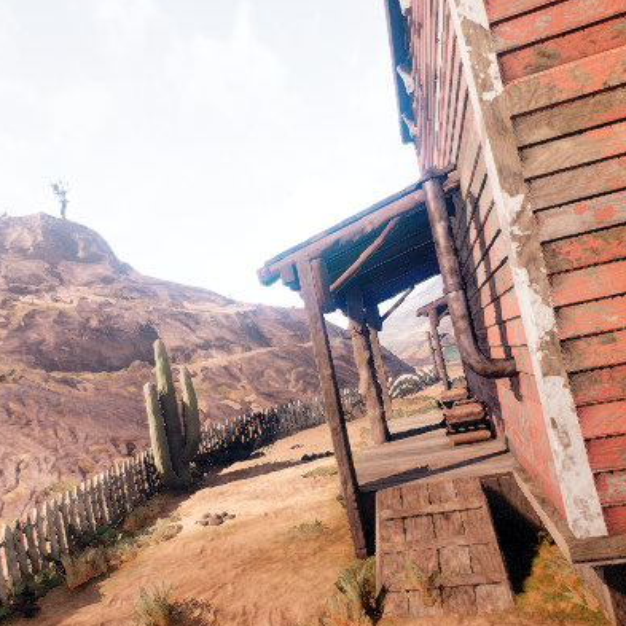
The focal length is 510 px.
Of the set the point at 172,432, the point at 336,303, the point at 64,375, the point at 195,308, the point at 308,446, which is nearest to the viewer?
the point at 336,303

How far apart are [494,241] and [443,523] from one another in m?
2.65

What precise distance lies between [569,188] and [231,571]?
16.7ft

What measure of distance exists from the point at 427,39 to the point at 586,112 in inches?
112

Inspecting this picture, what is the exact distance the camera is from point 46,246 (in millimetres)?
42491

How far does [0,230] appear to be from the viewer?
1717 inches

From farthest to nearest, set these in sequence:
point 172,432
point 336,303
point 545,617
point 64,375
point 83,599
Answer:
point 64,375 → point 172,432 → point 336,303 → point 83,599 → point 545,617

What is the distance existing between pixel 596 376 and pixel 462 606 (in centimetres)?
209

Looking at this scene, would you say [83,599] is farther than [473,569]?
Yes

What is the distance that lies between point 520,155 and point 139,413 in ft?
56.9

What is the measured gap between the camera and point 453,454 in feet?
21.3

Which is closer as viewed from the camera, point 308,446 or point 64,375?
point 308,446

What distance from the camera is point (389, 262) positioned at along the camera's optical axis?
8365 mm

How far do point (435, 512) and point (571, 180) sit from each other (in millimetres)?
3214

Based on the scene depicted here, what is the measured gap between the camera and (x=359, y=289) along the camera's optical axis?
8.65 m

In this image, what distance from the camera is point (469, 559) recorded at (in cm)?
431

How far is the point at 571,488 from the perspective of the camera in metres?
3.23

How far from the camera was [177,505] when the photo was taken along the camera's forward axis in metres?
9.72

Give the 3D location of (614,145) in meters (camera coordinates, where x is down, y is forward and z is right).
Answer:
(-1.04, 3.34, 1.89)

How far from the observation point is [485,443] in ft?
22.3

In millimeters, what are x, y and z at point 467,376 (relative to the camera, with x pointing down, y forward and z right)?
(1342, 10499, 3150)

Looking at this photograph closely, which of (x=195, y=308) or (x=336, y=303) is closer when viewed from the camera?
(x=336, y=303)

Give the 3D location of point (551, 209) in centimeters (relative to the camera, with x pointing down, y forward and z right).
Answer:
(-66, 341, 154)
